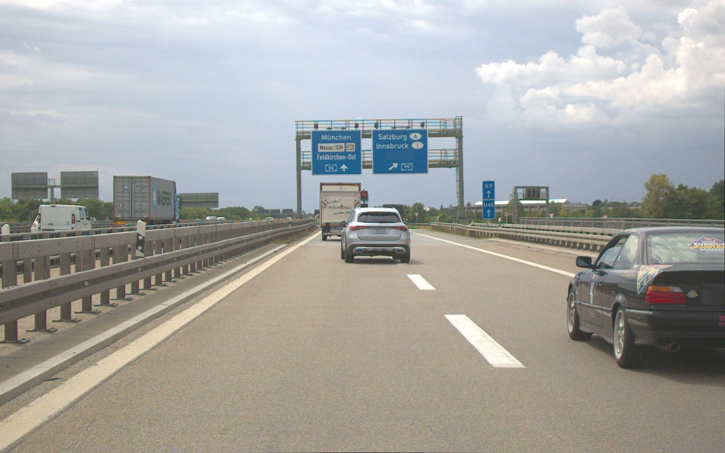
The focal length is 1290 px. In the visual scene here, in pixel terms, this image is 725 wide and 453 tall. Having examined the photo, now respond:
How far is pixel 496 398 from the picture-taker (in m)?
10.2

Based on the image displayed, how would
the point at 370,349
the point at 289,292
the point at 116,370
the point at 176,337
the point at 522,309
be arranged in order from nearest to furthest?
the point at 116,370, the point at 370,349, the point at 176,337, the point at 522,309, the point at 289,292

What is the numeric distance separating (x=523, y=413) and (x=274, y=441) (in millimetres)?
2113

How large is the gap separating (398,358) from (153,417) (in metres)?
4.19

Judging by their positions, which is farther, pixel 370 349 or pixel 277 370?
pixel 370 349

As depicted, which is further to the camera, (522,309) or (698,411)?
(522,309)

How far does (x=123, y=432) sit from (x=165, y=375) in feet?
9.44

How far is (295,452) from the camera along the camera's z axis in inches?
312

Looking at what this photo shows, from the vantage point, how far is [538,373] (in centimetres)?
1164

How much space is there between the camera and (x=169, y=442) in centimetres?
841

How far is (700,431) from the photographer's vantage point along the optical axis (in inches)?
349

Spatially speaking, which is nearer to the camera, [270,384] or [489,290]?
[270,384]

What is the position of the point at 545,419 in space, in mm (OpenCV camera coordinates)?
(1322, 1403, 9244)

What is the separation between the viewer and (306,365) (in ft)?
40.3

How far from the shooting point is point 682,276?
35.7 feet

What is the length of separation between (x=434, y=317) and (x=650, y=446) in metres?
9.63

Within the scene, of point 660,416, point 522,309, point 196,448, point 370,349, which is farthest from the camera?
point 522,309

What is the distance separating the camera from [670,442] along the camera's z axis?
8.40 m

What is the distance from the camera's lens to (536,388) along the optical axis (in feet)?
35.5

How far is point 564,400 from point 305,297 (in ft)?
38.2

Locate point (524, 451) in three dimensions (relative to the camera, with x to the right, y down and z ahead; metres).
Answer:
(1.03, 1.42, 8.05)

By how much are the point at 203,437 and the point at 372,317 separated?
9.28 m

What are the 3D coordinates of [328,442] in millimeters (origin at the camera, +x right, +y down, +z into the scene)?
(-207, 1437, 8470)
